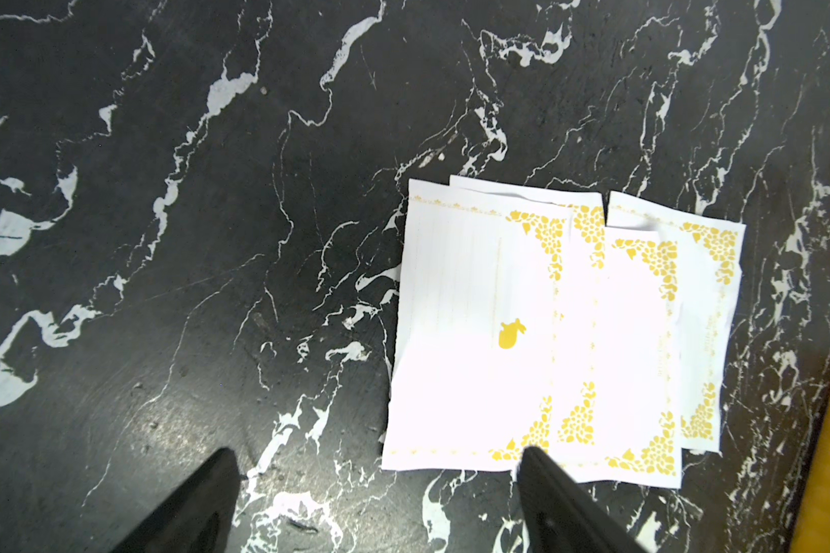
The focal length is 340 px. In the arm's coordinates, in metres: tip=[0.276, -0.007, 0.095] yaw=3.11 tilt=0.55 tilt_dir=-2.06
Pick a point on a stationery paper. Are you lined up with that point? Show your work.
Stationery paper: at (483, 271)
Going straight down, the gripper lands at: (337, 380)
Error right in the picture: about 0.080 m
Error up in the picture: about 0.054 m
Picture right, in the arm's axes = (cos(yaw), sin(yaw)) = (cos(3.11), sin(3.11)) = (-1.000, 0.032)
Picture up, in the arm's axes = (-sin(yaw), cos(yaw)) = (-0.032, -1.000)
Move = error right * picture right + error up * picture up = 0.080 * (-1.000, 0.032) + 0.054 * (-0.032, -1.000) = (-0.082, -0.051) m
New position = tip + move = (0.276, -0.007) + (-0.082, -0.051) = (0.194, -0.058) m
Length of the move = sqrt((-0.082)^2 + (-0.051)^2) = 0.097 m
Lined up (within 0.02 m)? 0.097 >= 0.02, so no
